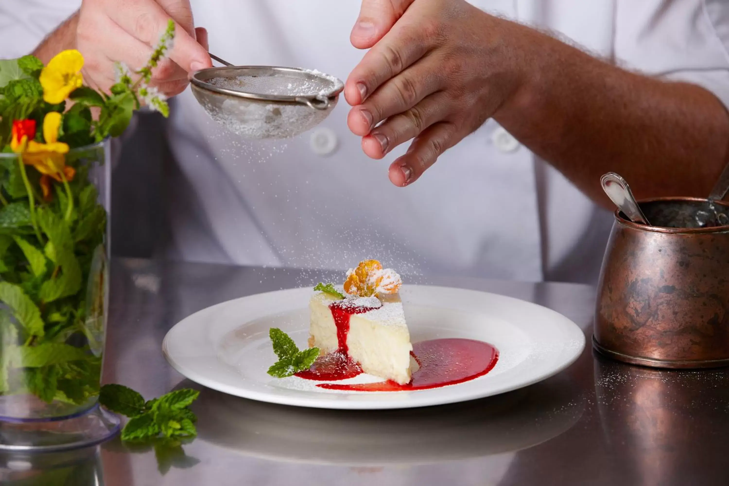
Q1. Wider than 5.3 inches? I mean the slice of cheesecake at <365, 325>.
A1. No.

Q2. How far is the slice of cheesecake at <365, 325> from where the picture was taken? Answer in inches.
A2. 33.1 inches.

